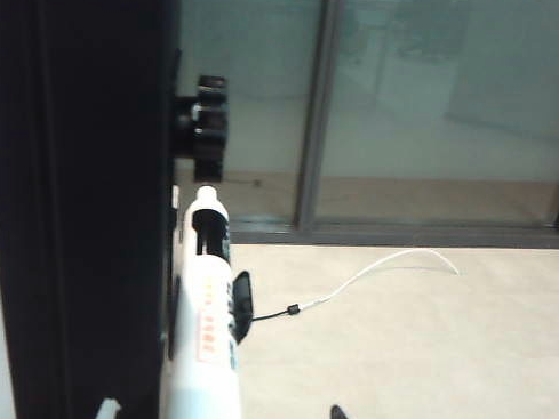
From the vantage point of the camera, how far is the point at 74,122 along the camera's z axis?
0.301ft

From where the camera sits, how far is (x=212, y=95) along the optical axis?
0.10 metres

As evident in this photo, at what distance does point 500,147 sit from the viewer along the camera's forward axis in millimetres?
1705

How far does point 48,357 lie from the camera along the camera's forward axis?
0.11 meters

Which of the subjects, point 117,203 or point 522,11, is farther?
point 522,11

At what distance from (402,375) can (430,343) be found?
0.585ft

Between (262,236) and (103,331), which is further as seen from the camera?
(262,236)

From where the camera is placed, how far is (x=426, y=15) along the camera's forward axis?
1.47 meters

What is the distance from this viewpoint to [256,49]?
1457 millimetres

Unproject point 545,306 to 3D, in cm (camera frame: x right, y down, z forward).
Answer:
(88.7, 32.4, 175.1)

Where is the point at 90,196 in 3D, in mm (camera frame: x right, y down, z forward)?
(-36, -2, 98)

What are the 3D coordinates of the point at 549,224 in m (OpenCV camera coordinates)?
(0.964, 0.053, 1.880)

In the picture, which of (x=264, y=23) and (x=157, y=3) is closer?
(x=157, y=3)

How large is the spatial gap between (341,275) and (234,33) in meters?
0.81

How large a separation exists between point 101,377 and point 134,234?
0.04m

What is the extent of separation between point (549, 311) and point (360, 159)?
0.81 meters

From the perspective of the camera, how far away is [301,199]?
1670 mm

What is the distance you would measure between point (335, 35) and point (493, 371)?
102.5 centimetres

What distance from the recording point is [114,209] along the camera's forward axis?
0.328 ft

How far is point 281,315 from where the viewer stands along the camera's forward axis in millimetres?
1539

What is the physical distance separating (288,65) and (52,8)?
57.35 inches
